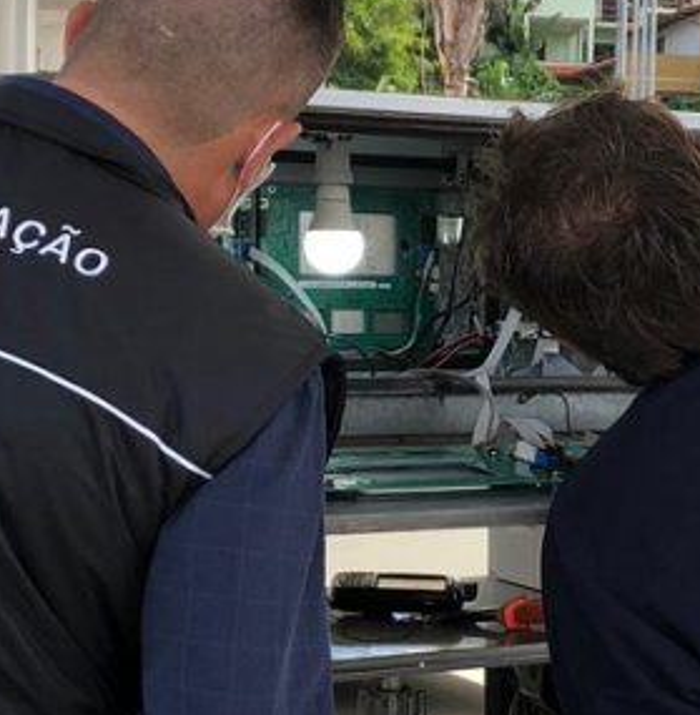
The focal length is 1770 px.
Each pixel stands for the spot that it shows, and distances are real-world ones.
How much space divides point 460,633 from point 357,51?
26.8m

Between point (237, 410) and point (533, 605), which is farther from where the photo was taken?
point (533, 605)

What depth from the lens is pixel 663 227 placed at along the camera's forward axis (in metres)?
1.66

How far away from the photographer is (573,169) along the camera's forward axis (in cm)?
171

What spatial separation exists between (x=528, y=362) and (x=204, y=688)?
1707 millimetres

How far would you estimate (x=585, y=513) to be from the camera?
1.63 meters

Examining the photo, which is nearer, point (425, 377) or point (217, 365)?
point (217, 365)

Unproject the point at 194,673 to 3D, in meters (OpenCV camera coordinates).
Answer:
(-0.14, 0.29, 1.60)

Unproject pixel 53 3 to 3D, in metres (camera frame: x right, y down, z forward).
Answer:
(-2.42, -2.90, 14.78)

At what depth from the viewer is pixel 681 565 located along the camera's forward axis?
1.56 metres

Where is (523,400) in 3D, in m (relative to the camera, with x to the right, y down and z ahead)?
(0.30, 0.07, 3.08)

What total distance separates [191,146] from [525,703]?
1.76 metres

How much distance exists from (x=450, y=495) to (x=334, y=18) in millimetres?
876

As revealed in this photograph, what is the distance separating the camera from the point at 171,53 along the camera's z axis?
181cm

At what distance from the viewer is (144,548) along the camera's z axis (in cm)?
162

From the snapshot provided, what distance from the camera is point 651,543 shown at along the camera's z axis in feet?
5.16

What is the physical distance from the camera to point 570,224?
1688 mm

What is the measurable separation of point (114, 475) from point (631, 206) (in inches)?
21.4

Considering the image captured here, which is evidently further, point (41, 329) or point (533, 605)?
point (533, 605)

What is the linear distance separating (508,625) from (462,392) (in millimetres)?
456

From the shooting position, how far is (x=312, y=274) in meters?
3.20
